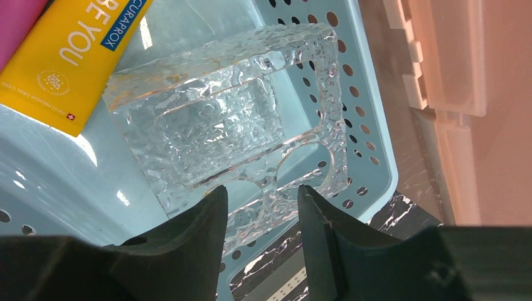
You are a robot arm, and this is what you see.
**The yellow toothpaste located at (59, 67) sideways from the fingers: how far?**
For the yellow toothpaste located at (59, 67): 10.3 cm to the left.

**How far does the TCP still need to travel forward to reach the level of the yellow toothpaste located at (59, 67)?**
4.1 cm along the approach axis.

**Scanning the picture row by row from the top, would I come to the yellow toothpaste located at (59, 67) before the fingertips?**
Yes.

